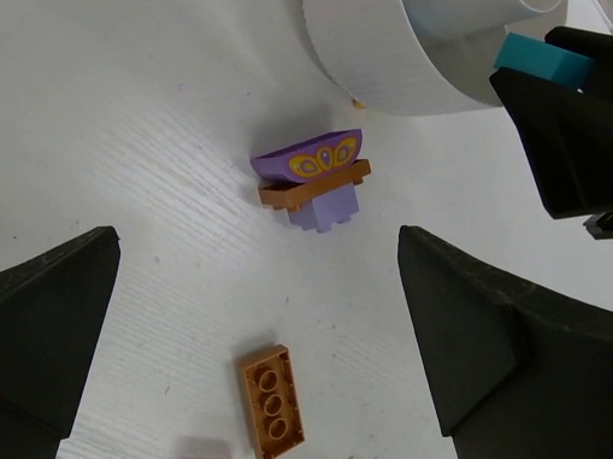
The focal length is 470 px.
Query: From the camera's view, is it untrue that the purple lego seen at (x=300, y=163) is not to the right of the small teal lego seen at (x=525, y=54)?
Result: no
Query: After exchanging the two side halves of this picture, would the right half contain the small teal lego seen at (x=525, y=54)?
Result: no
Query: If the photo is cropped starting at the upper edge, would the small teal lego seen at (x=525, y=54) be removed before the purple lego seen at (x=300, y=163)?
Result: yes
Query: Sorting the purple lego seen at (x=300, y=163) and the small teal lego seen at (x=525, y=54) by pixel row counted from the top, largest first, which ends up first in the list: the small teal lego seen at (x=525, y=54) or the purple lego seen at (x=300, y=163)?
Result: the purple lego
